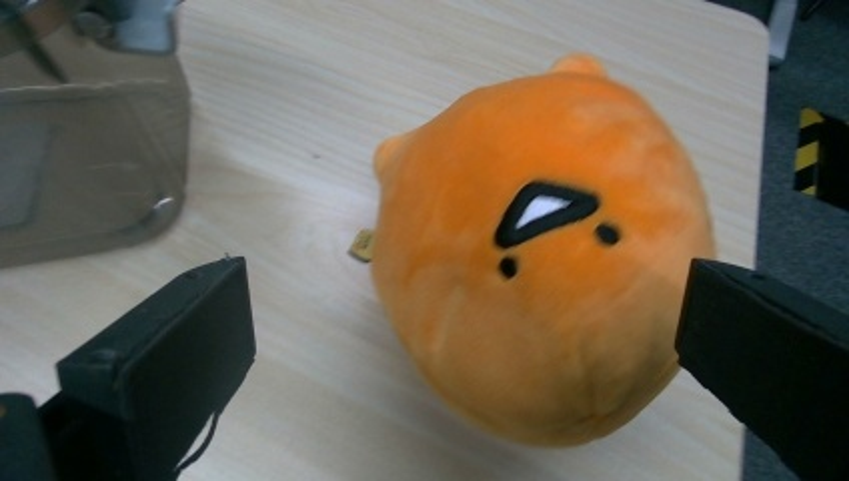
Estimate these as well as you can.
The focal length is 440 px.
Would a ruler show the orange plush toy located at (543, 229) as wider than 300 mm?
nope

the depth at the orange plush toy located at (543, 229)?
about 0.114 m

